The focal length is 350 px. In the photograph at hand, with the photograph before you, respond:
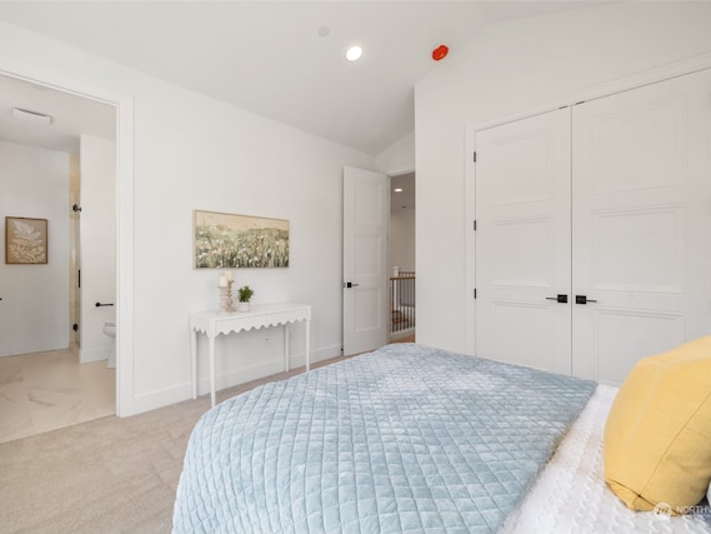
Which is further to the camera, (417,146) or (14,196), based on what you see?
(14,196)

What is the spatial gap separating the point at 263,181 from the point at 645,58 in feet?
10.4

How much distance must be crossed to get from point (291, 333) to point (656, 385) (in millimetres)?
3364

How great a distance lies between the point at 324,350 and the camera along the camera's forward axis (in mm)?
4201

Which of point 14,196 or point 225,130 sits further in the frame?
point 14,196

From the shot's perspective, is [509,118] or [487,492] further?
[509,118]

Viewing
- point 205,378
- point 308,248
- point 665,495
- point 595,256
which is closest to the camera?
point 665,495

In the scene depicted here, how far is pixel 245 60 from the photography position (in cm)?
285

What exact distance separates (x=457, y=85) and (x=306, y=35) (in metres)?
1.42

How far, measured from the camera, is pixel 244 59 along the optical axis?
2836 millimetres

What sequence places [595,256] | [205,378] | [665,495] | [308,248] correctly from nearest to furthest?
1. [665,495]
2. [595,256]
3. [205,378]
4. [308,248]

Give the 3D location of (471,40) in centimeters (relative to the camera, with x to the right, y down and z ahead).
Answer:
(103, -201, 314)

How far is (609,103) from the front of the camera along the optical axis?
8.27ft

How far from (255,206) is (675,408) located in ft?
11.0

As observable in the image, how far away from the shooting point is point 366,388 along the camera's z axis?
4.80ft

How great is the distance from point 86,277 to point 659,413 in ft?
17.0

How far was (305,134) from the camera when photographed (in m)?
4.00

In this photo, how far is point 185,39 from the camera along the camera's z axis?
253cm

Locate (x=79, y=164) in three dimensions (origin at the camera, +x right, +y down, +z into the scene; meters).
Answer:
(-3.48, -1.29, 4.29)

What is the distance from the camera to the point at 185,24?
2.42 metres

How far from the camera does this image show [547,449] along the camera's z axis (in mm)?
1018

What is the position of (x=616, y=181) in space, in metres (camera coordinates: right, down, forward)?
(1.82, -0.59, 2.50)

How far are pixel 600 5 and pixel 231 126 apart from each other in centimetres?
308
